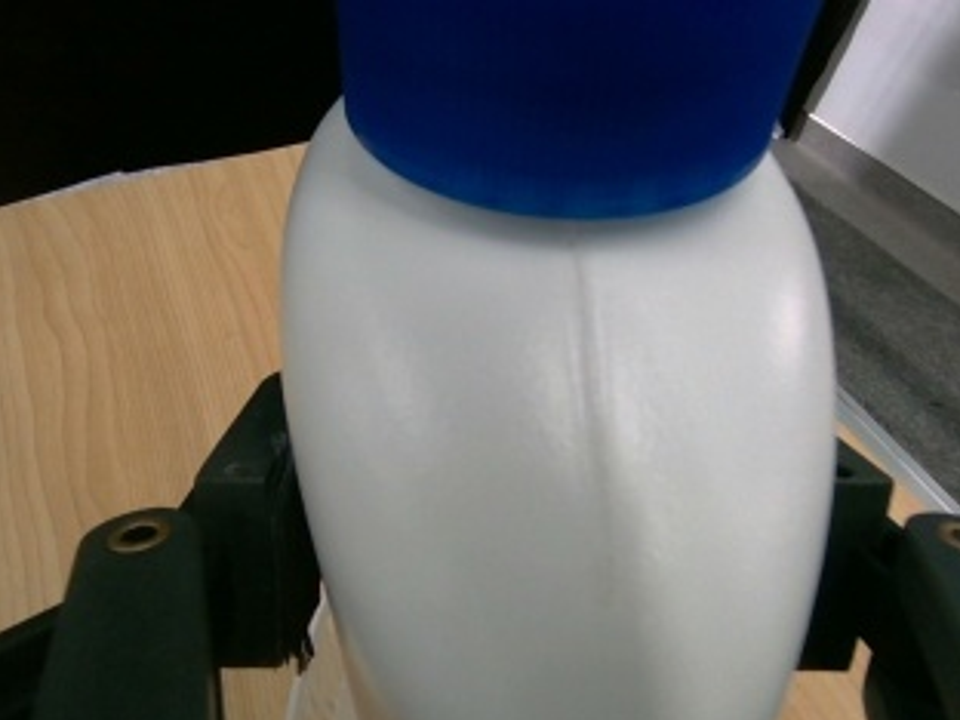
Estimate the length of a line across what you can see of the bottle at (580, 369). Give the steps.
True span ≈ 5.5 cm
Edge pixels: (284, 369), (832, 369)
Span in pixels = 832 - 284 = 548 px
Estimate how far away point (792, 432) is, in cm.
6.3
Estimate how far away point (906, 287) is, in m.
1.305
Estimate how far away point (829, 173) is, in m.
1.544
